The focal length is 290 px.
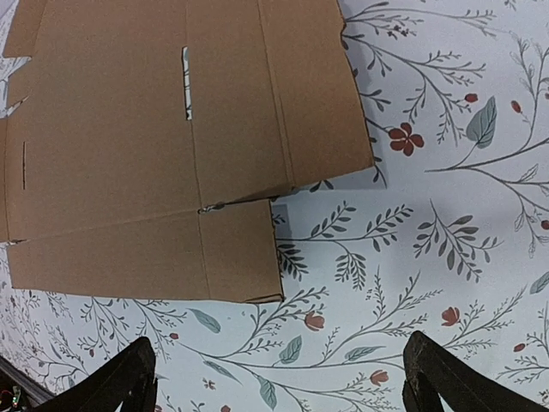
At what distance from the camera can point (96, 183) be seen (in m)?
0.213

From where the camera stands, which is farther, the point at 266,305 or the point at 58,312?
the point at 58,312

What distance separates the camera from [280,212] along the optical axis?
16.8 centimetres

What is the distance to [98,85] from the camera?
8.49 inches

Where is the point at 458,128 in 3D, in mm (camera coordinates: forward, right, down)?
(137, 101, -42)

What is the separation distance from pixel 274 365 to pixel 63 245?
22.5 cm

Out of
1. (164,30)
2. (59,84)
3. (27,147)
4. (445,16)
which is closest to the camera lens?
(445,16)

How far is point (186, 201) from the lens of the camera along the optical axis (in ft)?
0.608

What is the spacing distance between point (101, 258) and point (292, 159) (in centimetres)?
17.8

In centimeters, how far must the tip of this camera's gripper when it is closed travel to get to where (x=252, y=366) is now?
10.0

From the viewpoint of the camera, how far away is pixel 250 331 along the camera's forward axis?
0.175 metres

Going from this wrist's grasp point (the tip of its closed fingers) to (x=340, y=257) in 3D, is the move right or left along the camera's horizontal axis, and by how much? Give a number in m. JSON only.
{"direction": "right", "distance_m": 0.035}

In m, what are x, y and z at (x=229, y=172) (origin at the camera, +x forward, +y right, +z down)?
(0.176, -0.028, -0.019)

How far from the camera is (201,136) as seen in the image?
18.2 cm

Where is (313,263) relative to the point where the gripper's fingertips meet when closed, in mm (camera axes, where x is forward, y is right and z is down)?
(70, 20, -19)

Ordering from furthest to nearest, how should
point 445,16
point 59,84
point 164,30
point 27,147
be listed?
1. point 27,147
2. point 59,84
3. point 164,30
4. point 445,16

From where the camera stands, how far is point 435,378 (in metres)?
0.070

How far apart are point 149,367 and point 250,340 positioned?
9.6 centimetres

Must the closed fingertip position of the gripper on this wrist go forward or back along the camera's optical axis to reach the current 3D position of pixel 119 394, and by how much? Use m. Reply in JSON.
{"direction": "back", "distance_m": 0.027}

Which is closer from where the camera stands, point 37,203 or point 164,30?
point 164,30

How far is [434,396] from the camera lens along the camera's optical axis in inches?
2.93

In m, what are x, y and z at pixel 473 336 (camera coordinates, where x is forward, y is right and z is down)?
(0.134, 0.118, 0.079)

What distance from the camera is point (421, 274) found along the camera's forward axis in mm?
145

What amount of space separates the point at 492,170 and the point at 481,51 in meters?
0.074

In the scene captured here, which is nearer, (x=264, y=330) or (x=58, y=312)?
(x=264, y=330)

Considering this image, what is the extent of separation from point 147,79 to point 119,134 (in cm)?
4.9

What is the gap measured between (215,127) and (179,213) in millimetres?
61
